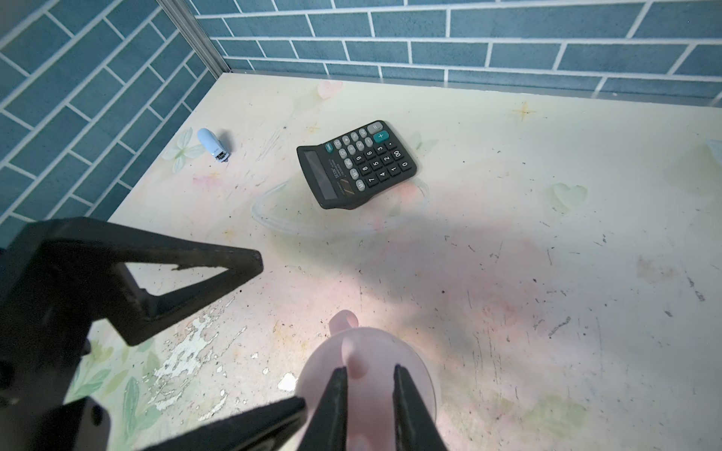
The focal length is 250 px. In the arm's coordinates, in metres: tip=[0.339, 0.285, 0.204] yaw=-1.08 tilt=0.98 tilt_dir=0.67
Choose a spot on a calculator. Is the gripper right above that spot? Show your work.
Calculator: at (357, 165)
Going straight down, the gripper lands at: (412, 380)
Offset right in the image ≈ -0.056 m
Offset up in the image ≈ 0.253 m
Image right, in the arm's axes = (cos(yaw), sin(yaw)) = (cos(-1.08), sin(-1.08)) = (0.471, -0.882)
Image up, in the arm's axes = (-sin(yaw), cos(yaw)) = (0.882, 0.471)
Move = offset right · image right + offset up · image up = -0.056 · (0.471, -0.882) + 0.253 · (0.882, 0.471) = (0.197, 0.169) m
New position = tip + move = (0.339, 0.285) + (0.197, 0.169) = (0.536, 0.454) m
Distance to move = √(0.197² + 0.169²) = 0.260 m
Lined up (within 0.02 m)? 0.260 ≥ 0.02, so no
